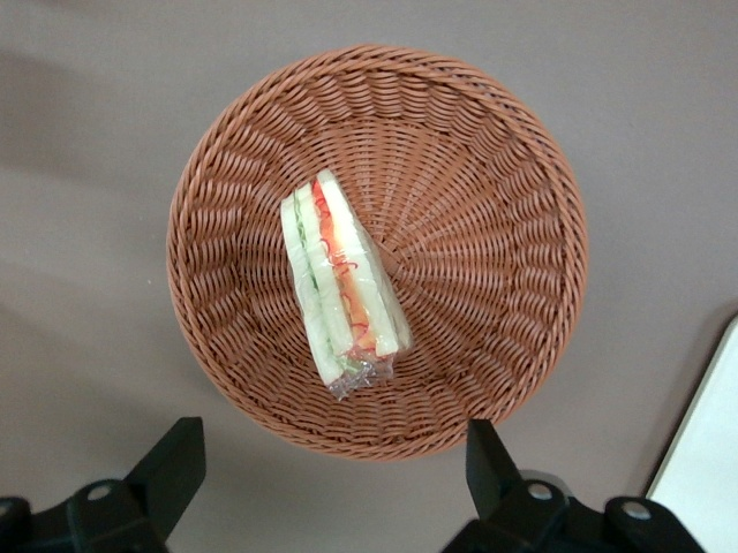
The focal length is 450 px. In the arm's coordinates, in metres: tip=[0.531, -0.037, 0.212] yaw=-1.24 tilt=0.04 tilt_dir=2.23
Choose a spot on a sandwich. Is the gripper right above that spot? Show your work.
Sandwich: at (341, 283)
Where the gripper would land: (354, 350)
Offset right in the picture ≈ -0.008 m
Offset up in the picture ≈ 0.032 m
Picture right, in the arm's axes = (cos(yaw), sin(yaw)) = (cos(-1.24), sin(-1.24)) = (0.325, -0.946)
Picture up, in the arm's axes = (-sin(yaw), cos(yaw)) = (0.946, 0.325)
Move = offset right × picture right + offset up × picture up = -0.008 × (0.325, -0.946) + 0.032 × (0.946, 0.325) = (0.028, 0.018) m
New position = tip + move = (0.531, -0.037) + (0.028, 0.018) = (0.559, -0.019) m
Distance to move = √(0.028² + 0.018²) = 0.033 m
Lined up (within 0.02 m)? 0.033 ≥ 0.02, so no
